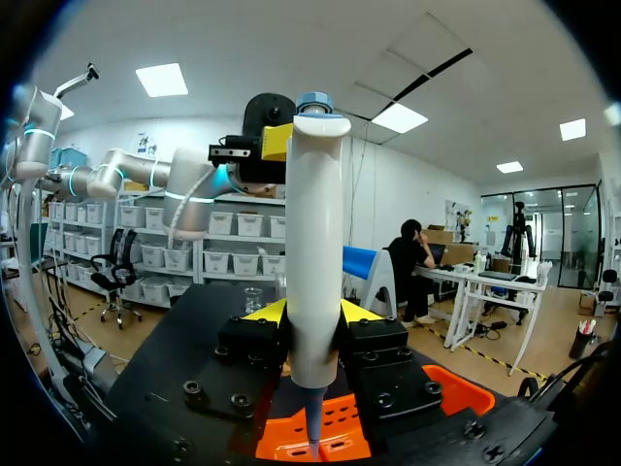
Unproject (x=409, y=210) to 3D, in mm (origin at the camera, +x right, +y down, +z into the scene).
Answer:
(1744, -297, 3462)

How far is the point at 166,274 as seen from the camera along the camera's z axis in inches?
81.07

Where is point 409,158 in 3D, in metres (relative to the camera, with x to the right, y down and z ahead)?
(1.844, -1.309, 3.511)

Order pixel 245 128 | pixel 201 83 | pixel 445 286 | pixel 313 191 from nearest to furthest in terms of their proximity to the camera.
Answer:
pixel 313 191 < pixel 245 128 < pixel 201 83 < pixel 445 286

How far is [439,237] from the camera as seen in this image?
3.24 metres

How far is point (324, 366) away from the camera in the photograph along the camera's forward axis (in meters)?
0.09

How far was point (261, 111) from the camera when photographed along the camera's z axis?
20.6cm

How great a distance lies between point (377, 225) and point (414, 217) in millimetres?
897

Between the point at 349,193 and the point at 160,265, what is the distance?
2724 mm

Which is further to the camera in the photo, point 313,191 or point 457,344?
point 457,344

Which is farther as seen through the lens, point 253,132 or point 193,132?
point 193,132

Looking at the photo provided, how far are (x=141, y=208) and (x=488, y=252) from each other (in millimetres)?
5429

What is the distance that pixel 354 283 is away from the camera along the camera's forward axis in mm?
3021

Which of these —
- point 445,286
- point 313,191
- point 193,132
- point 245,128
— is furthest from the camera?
point 445,286

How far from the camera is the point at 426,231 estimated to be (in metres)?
3.15

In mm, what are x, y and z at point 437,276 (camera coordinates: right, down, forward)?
(1163, 473, 1656)

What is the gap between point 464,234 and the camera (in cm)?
399.9

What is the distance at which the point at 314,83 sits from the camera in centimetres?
185.5

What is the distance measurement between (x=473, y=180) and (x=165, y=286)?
22.120 ft

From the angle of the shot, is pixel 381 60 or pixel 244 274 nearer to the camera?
pixel 381 60

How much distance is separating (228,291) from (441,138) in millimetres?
3481

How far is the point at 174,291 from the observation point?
1.80 meters

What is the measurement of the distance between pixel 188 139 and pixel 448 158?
457.4 cm
